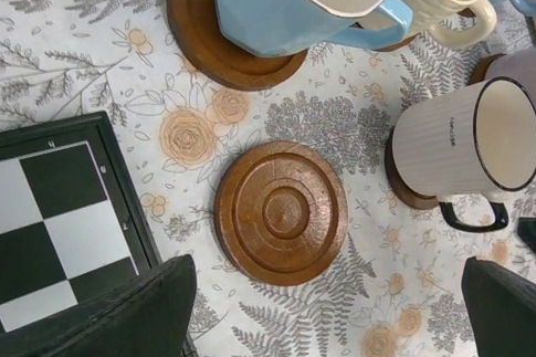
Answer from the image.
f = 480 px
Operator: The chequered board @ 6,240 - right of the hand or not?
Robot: No
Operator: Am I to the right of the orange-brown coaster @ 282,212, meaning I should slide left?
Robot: Yes
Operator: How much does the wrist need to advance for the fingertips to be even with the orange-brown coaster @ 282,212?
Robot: 150 millimetres
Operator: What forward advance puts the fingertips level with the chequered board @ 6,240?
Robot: 67 millimetres
